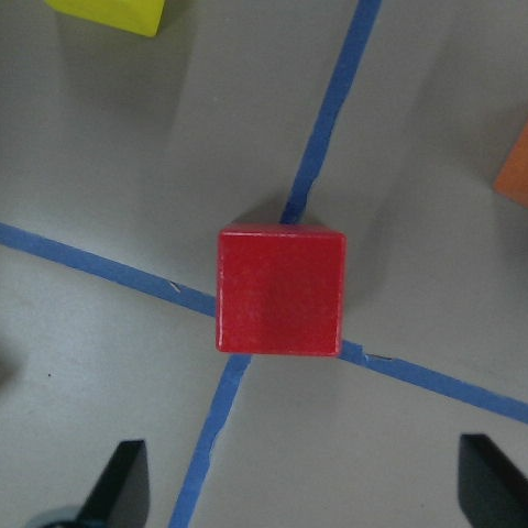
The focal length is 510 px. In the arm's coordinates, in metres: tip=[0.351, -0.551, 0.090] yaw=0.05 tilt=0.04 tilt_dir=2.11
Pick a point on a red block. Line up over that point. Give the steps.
Red block: at (279, 272)
Going straight down, the gripper lands at: (290, 366)
Offset right in the image ≈ -0.004 m
Offset up in the image ≈ 0.052 m
Image right, in the arm's axes = (cos(yaw), sin(yaw)) = (cos(0.05), sin(0.05)) = (0.999, 0.050)
Image up, in the arm's axes = (-sin(yaw), cos(yaw)) = (-0.050, 0.999)
Move = offset right · image right + offset up · image up = -0.004 · (0.999, 0.050) + 0.052 · (-0.050, 0.999) = (-0.007, 0.052) m
Target = tip + move = (0.351, -0.551) + (-0.007, 0.052) = (0.344, -0.499) m
Distance to move = √((-0.007)² + 0.052²) = 0.052 m
Already lined up (within 0.02 m)? 0.052 ≥ 0.02, so no
